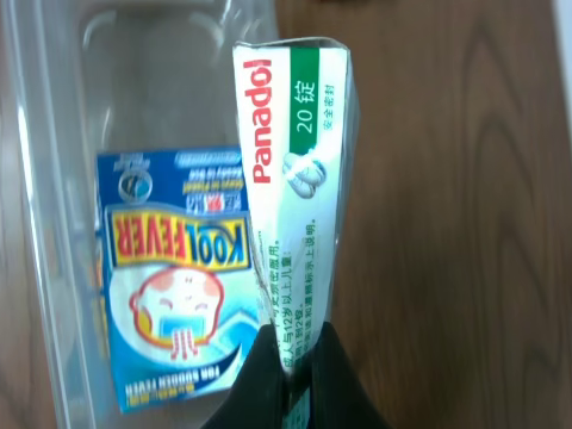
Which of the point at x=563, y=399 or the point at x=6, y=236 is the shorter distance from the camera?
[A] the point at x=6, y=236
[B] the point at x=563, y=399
A
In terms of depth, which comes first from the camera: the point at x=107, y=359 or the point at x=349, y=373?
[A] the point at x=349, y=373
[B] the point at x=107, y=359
A
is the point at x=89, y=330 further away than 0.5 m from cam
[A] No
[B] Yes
A
